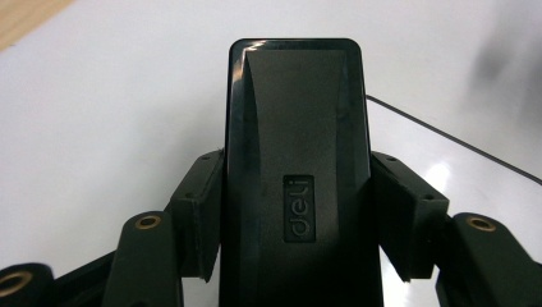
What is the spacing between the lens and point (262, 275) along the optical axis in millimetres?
74

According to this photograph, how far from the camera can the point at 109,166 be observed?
18.5 cm

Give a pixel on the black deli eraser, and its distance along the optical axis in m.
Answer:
[297,173], 0.081 m

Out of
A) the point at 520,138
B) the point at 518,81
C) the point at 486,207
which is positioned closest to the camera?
the point at 486,207

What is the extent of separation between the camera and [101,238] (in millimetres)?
166

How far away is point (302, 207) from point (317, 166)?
1.3 centimetres

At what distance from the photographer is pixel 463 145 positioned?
203 millimetres

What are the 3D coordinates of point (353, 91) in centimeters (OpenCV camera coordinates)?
(2.6, -2.0, 8.8)

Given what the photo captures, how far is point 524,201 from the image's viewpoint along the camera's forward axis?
18.6 cm

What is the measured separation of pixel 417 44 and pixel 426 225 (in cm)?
23.6

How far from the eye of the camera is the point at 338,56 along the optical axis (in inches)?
3.57

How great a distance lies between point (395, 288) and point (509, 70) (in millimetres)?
218

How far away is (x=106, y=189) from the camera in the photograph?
17.9 centimetres

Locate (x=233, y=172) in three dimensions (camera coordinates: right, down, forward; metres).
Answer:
(-0.011, 0.005, 0.082)

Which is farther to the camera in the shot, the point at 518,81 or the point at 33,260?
the point at 518,81

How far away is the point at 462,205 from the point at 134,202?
21.3 centimetres

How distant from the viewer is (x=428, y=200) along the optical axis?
0.063 metres

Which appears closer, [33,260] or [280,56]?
[280,56]
